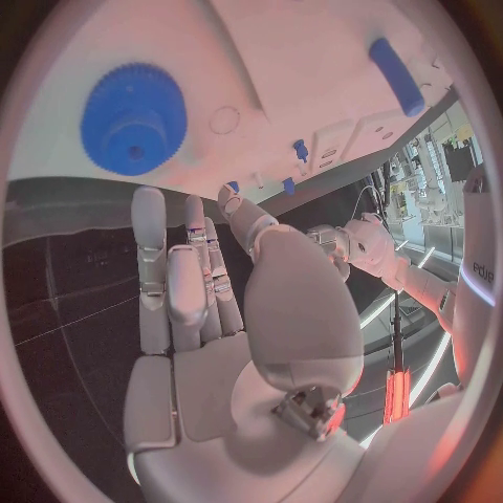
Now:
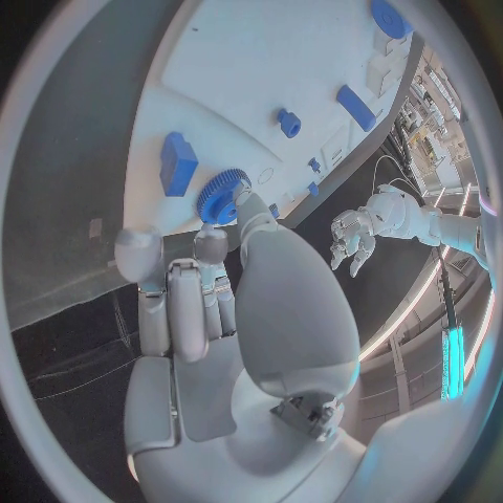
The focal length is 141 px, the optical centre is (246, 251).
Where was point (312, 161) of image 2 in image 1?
[299, 144]
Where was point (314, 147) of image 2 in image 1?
[310, 124]
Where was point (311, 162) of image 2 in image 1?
[298, 145]
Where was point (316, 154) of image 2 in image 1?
[308, 137]
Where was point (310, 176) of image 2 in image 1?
[290, 167]
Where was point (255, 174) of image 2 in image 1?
[208, 108]
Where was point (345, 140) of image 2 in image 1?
[344, 142]
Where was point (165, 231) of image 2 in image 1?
[53, 166]
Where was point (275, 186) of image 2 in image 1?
[241, 152]
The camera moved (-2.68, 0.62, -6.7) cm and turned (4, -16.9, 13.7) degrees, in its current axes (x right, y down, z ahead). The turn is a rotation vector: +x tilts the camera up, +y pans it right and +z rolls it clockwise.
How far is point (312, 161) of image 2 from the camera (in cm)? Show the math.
Match in image 1: (299, 144)
Lens distortion: too large to triangulate
Depth by eye ≈ 19.5 cm
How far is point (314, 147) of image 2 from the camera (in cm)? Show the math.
Match in image 1: (310, 124)
Lens distortion: too large to triangulate
Depth by eye ≈ 16.7 cm
